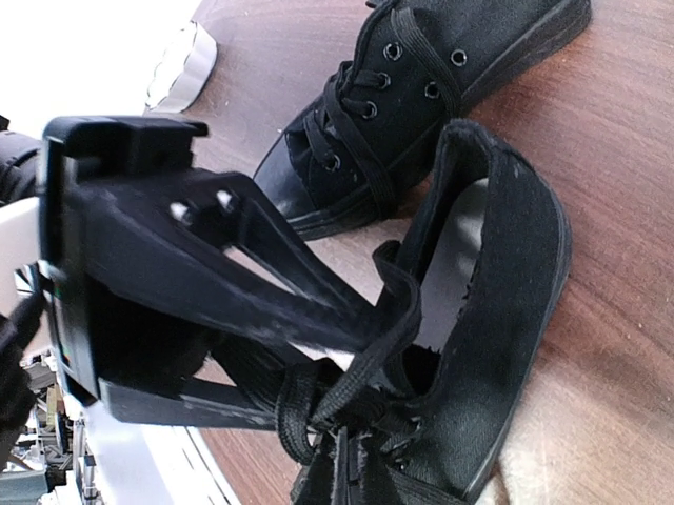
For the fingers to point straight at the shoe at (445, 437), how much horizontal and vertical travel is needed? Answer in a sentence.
Lining the jaws up with the shoe at (445, 437) requires a translation of 3.9 cm to the right and 3.1 cm down.

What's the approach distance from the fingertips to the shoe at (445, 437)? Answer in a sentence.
For the fingertips to be even with the shoe at (445, 437), the arm must advance 2.2 cm.

